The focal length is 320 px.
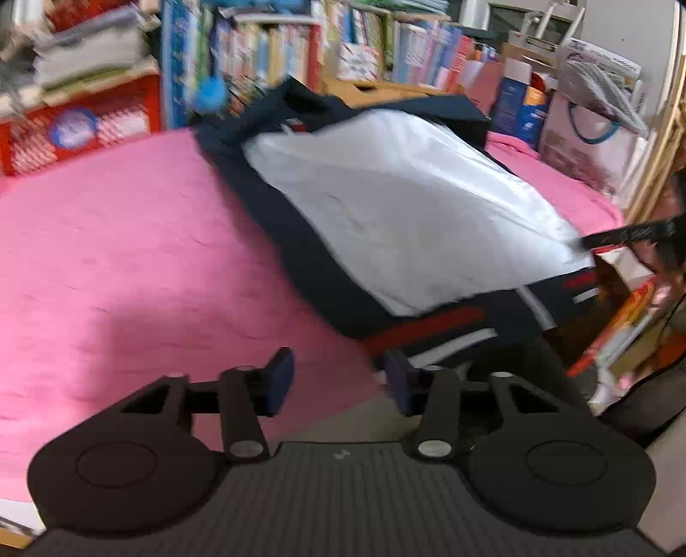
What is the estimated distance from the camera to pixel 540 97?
613 millimetres

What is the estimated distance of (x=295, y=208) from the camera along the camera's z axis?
0.886ft

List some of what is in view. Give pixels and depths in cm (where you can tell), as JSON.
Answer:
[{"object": "red crate", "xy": [82, 129]}, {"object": "pink blanket", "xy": [119, 257], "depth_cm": 21.6}, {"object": "floor", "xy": [356, 423]}]

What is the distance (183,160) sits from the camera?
1.246 ft

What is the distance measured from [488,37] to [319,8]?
565 millimetres

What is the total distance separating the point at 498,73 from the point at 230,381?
0.959 metres

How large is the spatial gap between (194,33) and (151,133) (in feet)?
0.698

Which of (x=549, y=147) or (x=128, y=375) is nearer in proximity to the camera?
(x=128, y=375)

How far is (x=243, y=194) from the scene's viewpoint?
11.31 inches

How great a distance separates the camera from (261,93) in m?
0.592

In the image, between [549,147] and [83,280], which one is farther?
[549,147]

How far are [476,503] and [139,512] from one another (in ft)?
0.191

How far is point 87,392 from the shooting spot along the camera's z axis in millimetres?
131

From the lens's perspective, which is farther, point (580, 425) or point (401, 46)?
point (401, 46)

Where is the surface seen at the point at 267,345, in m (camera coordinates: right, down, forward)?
(-0.043, 0.038, 0.178)

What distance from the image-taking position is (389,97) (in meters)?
0.721

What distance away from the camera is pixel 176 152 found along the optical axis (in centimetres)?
40.2

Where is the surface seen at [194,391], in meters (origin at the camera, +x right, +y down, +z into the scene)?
(-0.044, 0.033, 0.084)
